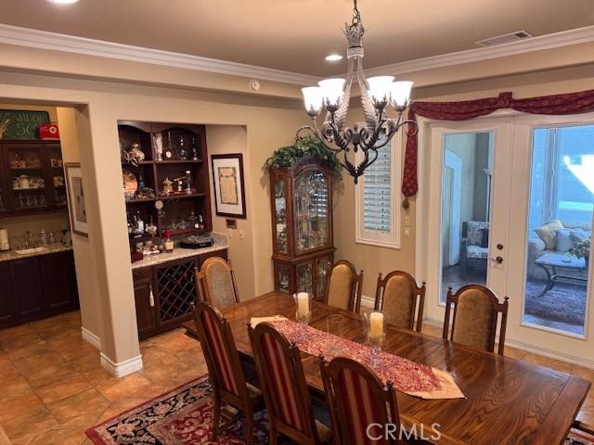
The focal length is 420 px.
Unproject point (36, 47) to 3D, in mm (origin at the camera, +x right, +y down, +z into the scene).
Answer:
(-1820, -1223, 2969)

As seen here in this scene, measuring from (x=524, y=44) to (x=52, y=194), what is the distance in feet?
18.2

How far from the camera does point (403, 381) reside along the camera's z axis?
221 cm

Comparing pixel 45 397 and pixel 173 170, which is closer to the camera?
pixel 45 397

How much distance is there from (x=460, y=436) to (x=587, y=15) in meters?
2.85

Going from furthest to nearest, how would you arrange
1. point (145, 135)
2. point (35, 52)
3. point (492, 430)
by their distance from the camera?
point (145, 135), point (35, 52), point (492, 430)

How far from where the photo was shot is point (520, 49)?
356 cm

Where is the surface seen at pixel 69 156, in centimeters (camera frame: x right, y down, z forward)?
(-228, -66, 425)

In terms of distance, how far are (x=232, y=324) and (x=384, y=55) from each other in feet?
8.92

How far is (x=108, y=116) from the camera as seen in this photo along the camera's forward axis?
3.60 meters

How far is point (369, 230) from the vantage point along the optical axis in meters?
5.21

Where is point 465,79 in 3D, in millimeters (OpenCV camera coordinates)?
(1565, -1332, 3945)

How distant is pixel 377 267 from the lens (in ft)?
17.2

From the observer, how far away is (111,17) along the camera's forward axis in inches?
104

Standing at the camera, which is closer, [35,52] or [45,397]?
[35,52]

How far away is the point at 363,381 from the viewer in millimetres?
1728

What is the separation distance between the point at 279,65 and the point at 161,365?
3.12m

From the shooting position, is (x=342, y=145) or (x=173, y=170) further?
(x=173, y=170)

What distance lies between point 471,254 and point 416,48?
2.17 meters

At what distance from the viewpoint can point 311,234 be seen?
5105mm

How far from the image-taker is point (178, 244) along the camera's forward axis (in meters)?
5.33

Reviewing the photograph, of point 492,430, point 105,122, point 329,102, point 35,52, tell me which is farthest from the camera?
point 105,122

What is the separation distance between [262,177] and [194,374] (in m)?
2.22
